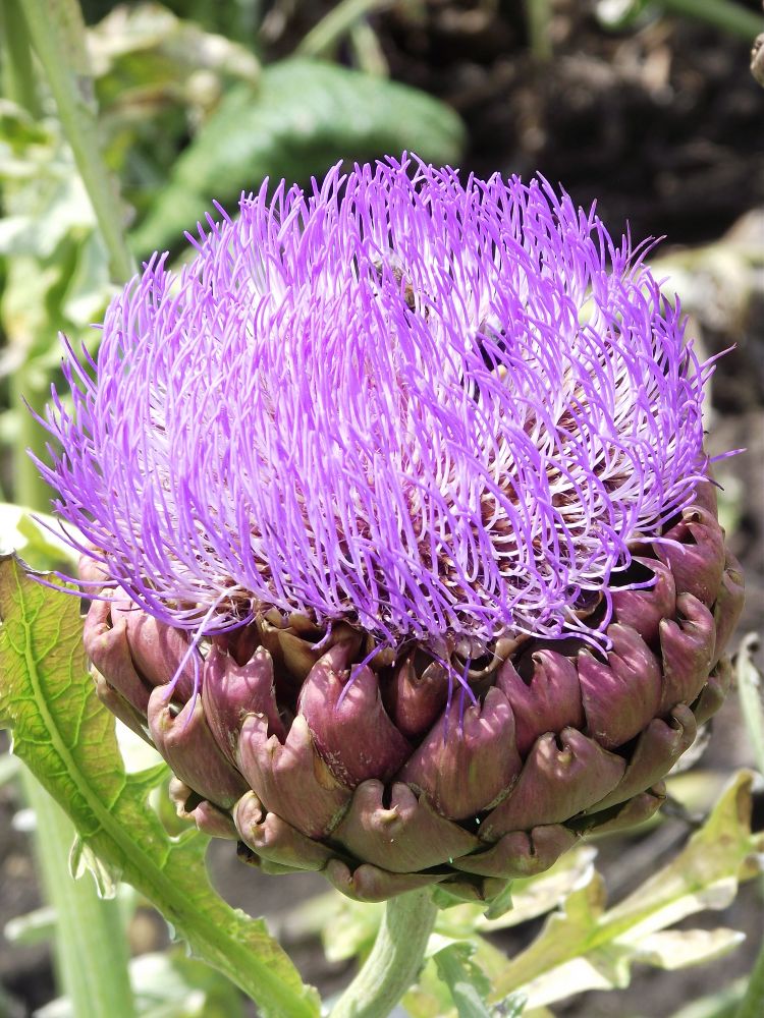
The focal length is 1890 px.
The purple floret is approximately 115 mm in width.
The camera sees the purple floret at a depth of 329 mm.
